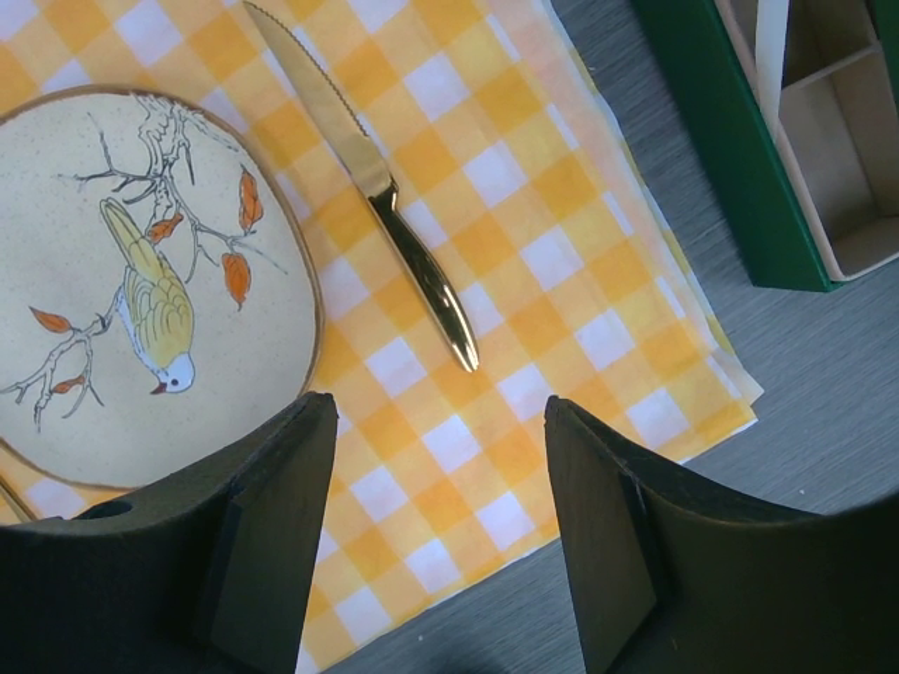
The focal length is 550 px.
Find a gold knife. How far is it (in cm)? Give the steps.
Location: (326, 104)
Edges: (357, 188), (388, 169)
Span in the image = sqrt((388 - 357)^2 + (188 - 169)^2) = 36 px
Actual span: about 1.9 cm
Distance = focal length * actual span / span in the image = 550 * 1.9 / 36 = 29.0 cm
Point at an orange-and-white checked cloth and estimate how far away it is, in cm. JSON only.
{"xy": [526, 197], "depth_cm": 28.3}
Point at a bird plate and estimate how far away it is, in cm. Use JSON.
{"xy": [160, 301], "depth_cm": 28.4}
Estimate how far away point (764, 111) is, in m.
0.23
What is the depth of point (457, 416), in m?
0.30
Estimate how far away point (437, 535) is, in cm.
30.9
